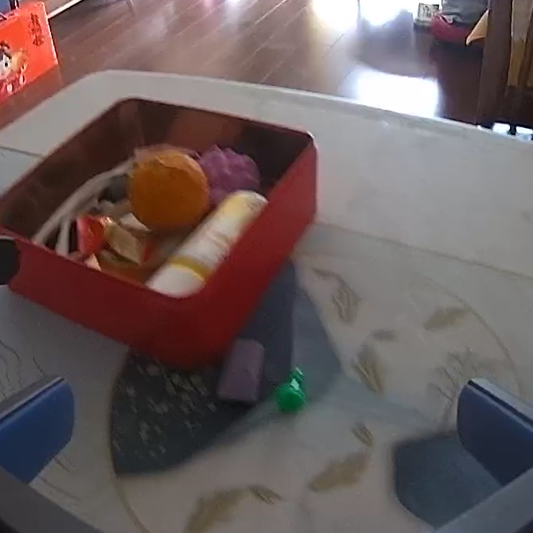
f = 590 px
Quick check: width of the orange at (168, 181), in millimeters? Width-wise, the orange at (168, 181) comes in at 51 millimeters.
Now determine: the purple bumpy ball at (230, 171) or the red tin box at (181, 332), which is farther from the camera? Of the purple bumpy ball at (230, 171) and the red tin box at (181, 332), the one farther from the camera is the purple bumpy ball.
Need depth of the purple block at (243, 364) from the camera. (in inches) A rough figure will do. From where the picture was taken, the purple block at (243, 364) is about 13 inches away.
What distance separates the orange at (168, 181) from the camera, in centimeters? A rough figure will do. From the lens, the orange at (168, 181) is about 37 centimeters away.
